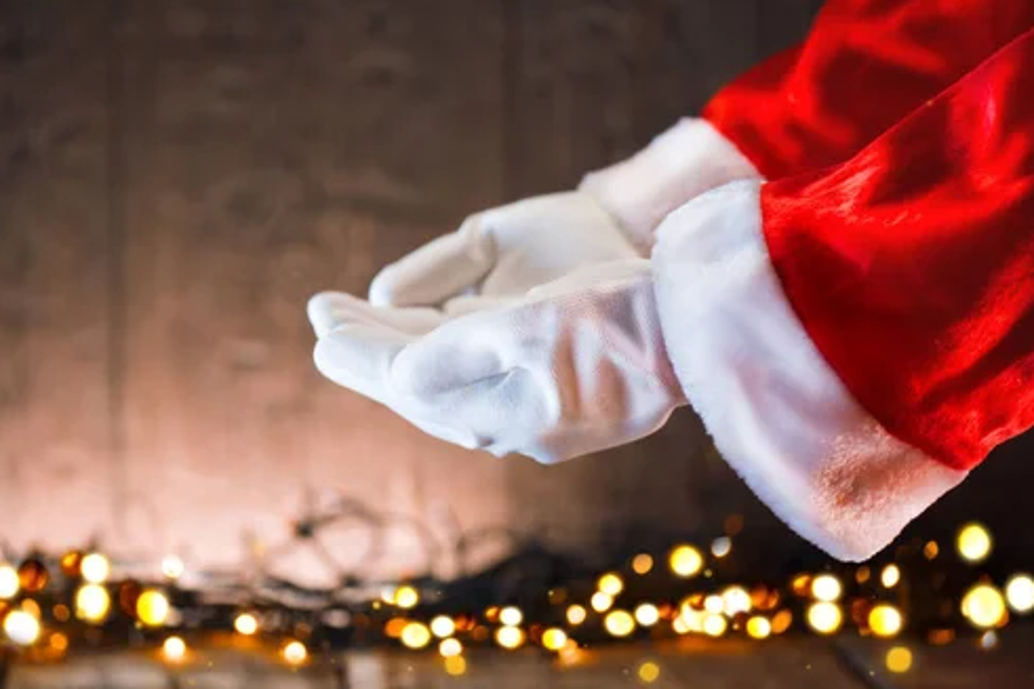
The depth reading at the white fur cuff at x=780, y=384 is 1.136m.
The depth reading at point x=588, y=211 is 1.384m.
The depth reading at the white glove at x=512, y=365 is 1.148m.
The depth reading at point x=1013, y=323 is 1.119m.
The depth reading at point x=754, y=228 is 1.143m.
